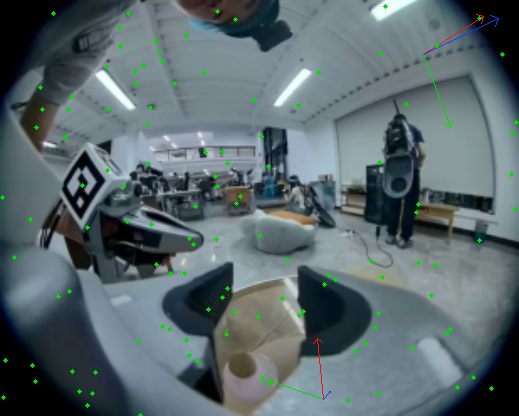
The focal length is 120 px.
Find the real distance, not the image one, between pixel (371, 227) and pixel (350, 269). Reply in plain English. Best guess: 4.3 feet.
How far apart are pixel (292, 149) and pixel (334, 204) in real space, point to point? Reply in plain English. Close to 9.6 feet.
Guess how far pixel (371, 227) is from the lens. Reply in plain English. I'd estimate 5.3 feet.
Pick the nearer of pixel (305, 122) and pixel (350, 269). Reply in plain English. Pixel (350, 269), it seems.
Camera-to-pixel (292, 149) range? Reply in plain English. It's 15.6 feet away.
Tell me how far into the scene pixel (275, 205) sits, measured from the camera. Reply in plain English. 11.3 feet or so.
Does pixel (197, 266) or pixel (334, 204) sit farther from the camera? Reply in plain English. Pixel (334, 204), it's more distant.
